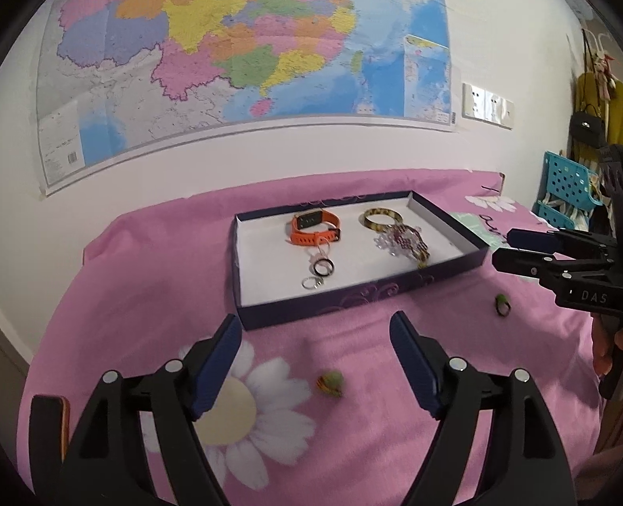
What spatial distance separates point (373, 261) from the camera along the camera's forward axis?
0.282m

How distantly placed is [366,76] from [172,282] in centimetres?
45.4

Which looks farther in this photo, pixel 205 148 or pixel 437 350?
pixel 205 148

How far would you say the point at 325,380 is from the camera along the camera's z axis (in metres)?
0.157

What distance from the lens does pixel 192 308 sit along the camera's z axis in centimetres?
22.8

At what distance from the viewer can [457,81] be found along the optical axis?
378 mm

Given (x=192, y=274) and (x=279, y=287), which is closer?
(x=279, y=287)

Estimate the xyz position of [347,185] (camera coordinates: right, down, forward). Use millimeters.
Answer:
(67, -125, 437)

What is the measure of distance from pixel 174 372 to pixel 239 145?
386mm

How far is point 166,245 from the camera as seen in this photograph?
333mm

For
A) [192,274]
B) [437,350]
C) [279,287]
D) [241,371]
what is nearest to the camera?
[437,350]

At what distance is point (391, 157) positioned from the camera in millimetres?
453

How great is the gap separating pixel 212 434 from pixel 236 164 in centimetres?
38.7

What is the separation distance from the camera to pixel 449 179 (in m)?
0.489

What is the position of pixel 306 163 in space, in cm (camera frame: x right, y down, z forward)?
(-0.9, -16.1, 41.9)

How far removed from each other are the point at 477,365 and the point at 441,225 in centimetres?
23.1

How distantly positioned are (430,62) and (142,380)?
0.610m

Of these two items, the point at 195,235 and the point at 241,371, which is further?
the point at 195,235

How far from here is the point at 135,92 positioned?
260 millimetres

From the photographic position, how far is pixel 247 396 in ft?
0.504

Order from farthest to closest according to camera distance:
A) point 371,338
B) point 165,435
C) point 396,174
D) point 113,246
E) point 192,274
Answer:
1. point 396,174
2. point 113,246
3. point 192,274
4. point 371,338
5. point 165,435

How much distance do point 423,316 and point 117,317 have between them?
0.332 metres

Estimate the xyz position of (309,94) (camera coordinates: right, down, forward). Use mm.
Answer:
(-5, -268, 352)
